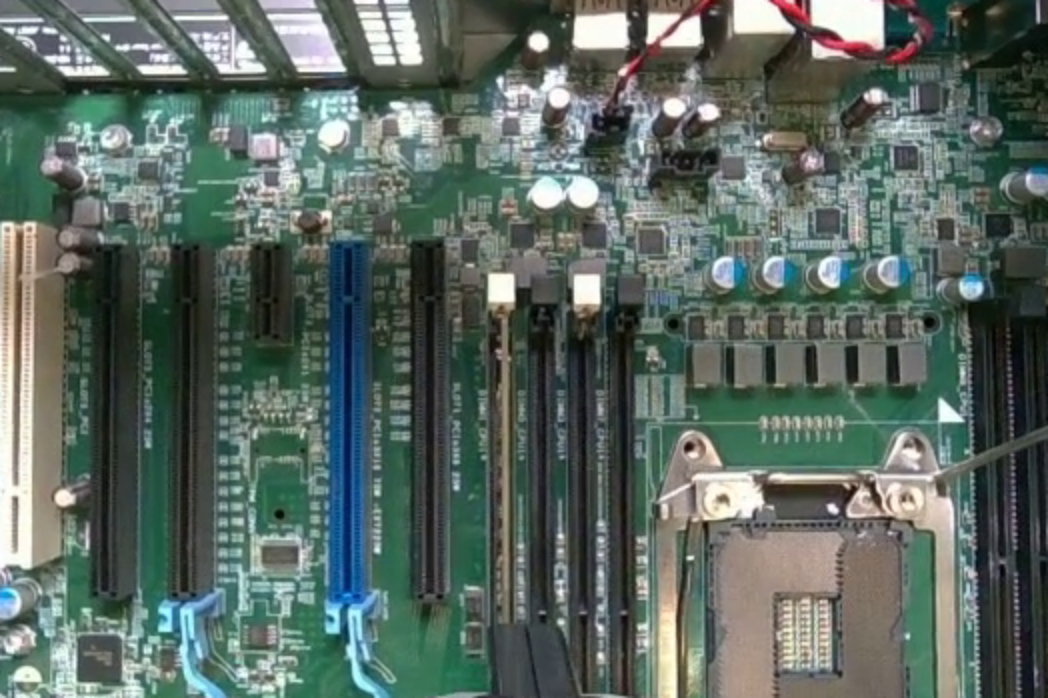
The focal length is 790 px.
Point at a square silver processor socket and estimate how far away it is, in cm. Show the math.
Location: (811, 625)
Endpoints: (661, 603), (959, 603)
Size in the image = 959 - 661 = 298 px
Actual size: about 7.7 cm
Distance from the camera = focal length * actual size / size in the image = 790 * 7.7 / 298 = 20.4 cm
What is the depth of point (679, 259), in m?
0.206
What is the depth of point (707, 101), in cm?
20.8
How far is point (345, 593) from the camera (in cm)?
19.7
